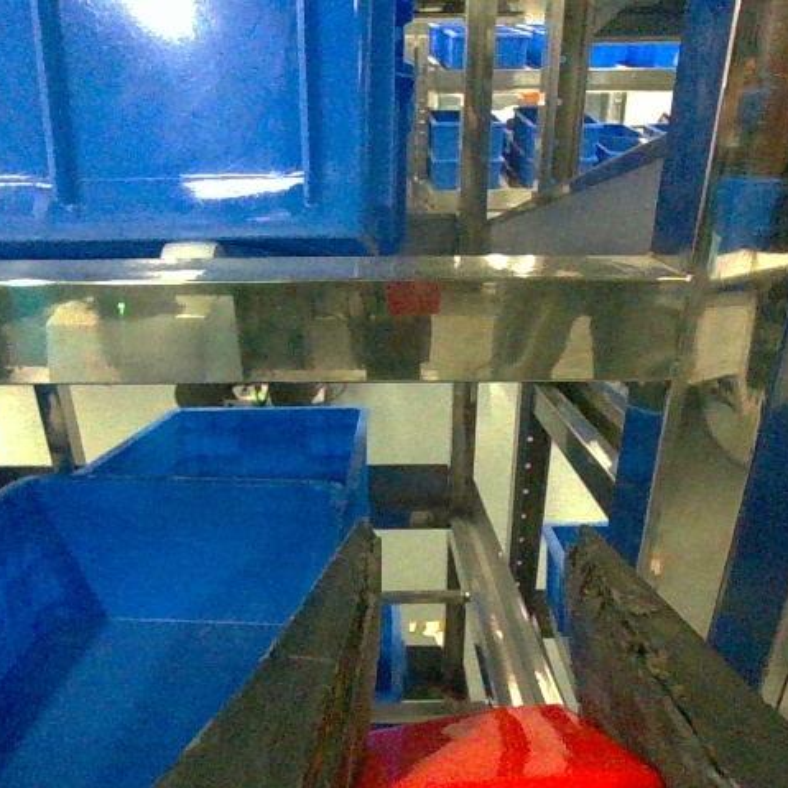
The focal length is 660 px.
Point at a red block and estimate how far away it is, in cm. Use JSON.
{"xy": [507, 747], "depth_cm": 7.2}
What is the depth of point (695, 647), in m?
0.07
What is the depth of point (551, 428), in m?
0.82
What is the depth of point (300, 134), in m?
0.26
